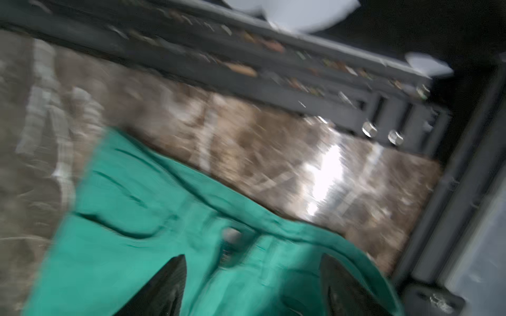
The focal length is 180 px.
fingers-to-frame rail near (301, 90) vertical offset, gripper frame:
Up 6.6cm
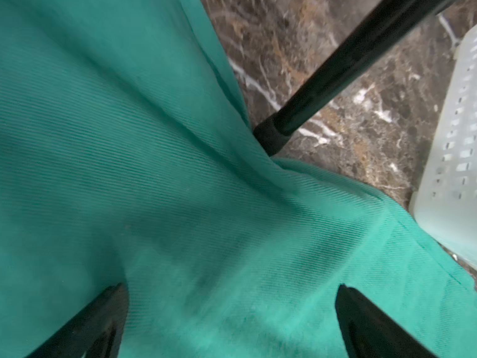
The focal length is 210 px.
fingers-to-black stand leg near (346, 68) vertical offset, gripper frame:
Up 8.7cm
